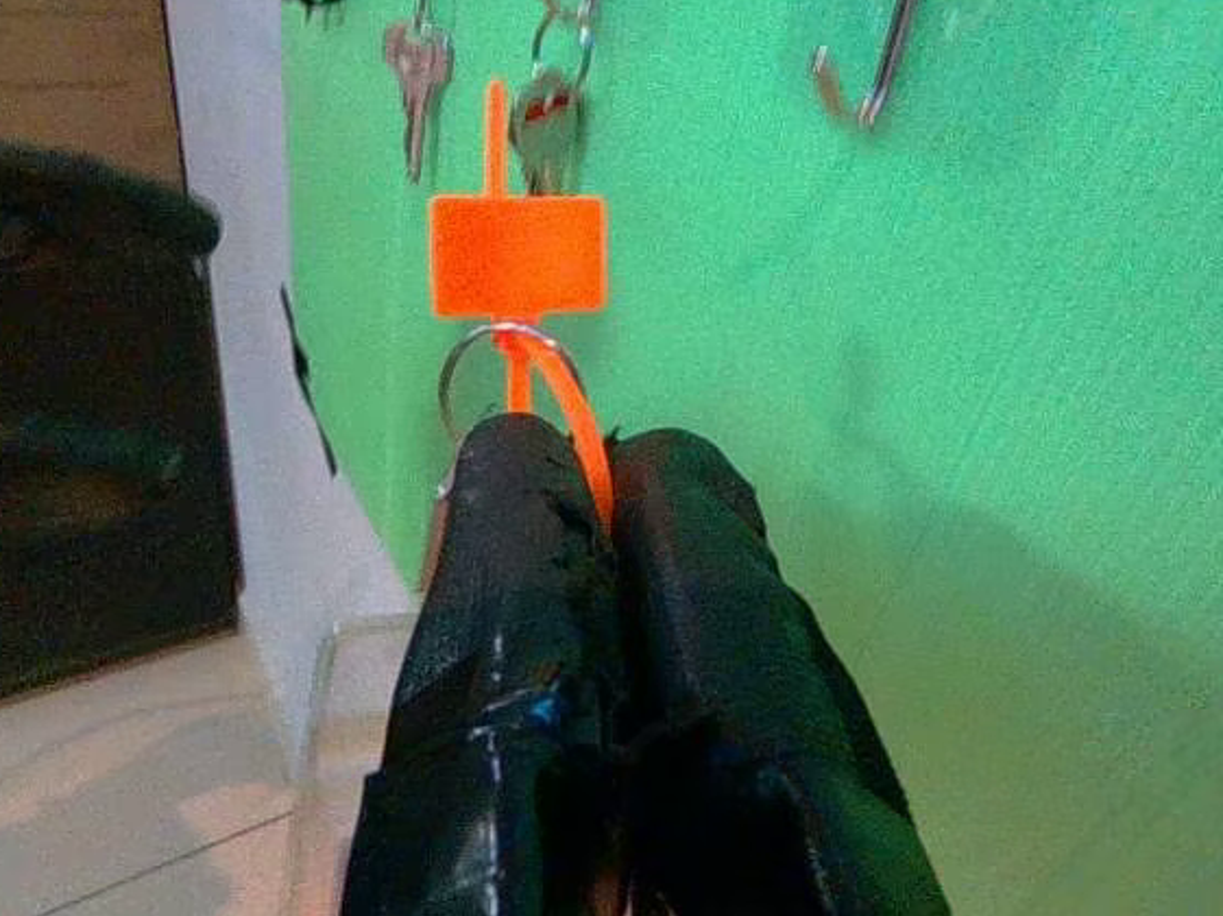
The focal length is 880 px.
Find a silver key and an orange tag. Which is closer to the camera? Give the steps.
Silver key: pixel (421, 55), depth ≈ 24.6 cm
Orange tag: pixel (509, 254), depth ≈ 11.4 cm
Compare the depths: 11.4 < 24.6
Answer: orange tag
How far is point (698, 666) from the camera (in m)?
0.063
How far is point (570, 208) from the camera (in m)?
0.117
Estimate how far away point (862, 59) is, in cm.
12.4
